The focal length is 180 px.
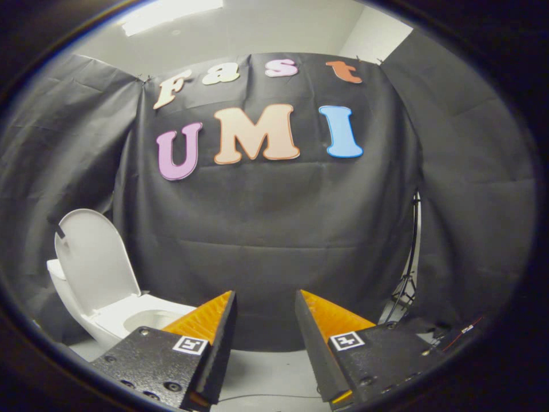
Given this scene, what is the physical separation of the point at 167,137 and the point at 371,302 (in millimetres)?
1510

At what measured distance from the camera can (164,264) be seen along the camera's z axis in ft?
2.59

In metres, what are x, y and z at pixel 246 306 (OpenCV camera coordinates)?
(-0.127, 0.542, 0.739)

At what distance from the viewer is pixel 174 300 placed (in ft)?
2.58

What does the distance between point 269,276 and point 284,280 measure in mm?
69

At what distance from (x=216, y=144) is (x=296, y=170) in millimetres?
381

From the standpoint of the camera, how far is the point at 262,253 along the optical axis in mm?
734

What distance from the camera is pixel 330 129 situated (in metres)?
0.73

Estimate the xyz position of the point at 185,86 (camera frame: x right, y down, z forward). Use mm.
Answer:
(-530, -836, 775)

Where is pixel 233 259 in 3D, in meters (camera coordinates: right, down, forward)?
(-0.177, 0.262, 0.745)

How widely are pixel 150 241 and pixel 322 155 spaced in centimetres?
98.0

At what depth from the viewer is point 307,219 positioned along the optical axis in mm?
722

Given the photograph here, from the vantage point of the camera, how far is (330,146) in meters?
0.73

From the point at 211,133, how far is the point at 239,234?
54.5 centimetres

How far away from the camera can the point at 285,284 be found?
72.3 cm

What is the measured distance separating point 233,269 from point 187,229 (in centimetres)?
29.5

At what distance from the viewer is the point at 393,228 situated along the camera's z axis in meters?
0.74

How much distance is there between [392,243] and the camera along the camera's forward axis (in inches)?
29.57
